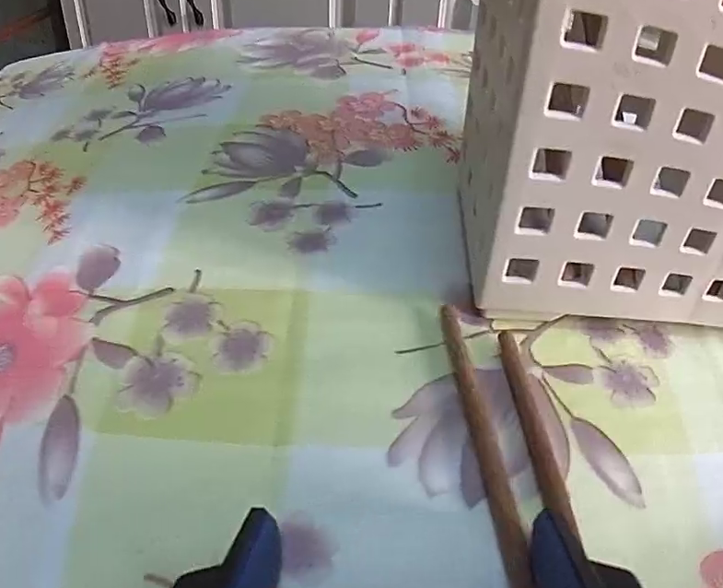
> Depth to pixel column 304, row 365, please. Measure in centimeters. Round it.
Roughly 16 cm.
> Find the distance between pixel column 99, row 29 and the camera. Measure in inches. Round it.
Roughly 37 in from the viewpoint.
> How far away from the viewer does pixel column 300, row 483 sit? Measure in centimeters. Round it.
The camera is 13 cm from pixel column 300, row 483.
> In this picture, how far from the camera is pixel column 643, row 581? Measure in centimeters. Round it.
The camera is 11 cm from pixel column 643, row 581.
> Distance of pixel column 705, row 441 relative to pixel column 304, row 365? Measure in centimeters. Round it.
Close to 12 cm.
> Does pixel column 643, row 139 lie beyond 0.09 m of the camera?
Yes.
